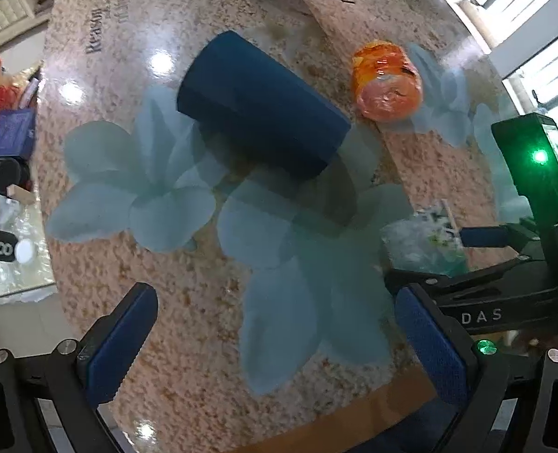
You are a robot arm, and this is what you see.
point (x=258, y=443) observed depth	0.20 m.
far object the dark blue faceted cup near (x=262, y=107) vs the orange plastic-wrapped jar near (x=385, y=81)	The orange plastic-wrapped jar.
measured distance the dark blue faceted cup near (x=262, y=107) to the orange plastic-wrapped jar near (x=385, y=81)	0.11 m.
